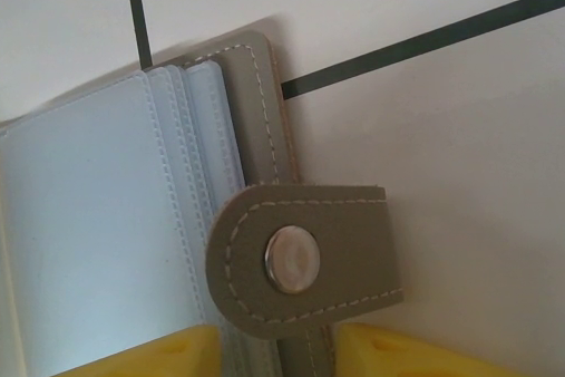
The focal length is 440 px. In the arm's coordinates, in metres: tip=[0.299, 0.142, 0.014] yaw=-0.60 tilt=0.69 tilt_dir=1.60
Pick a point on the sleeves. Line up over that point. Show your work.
Sleeves: pixel (81, 202)
Where the gripper would land: (280, 346)
Gap right in the image ≈ -0.050 m
Gap up in the image ≈ 0.032 m
Image right, in the arm's axes = (cos(yaw), sin(yaw)) = (cos(-0.60), sin(-0.60)) = (0.825, -0.565)
Image up, in the arm's axes = (-sin(yaw), cos(yaw)) = (0.565, 0.825)
Move = gap right × image right + gap up × image up = -0.050 × (0.825, -0.565) + 0.032 × (0.565, 0.825) = (-0.023, 0.055) m
New position = tip + move = (0.299, 0.142) + (-0.023, 0.055) = (0.276, 0.197) m
Distance to move = √((-0.023)² + 0.055²) = 0.060 m
Lined up to begin with (within 0.02 m)? 0.060 ≥ 0.02, so no
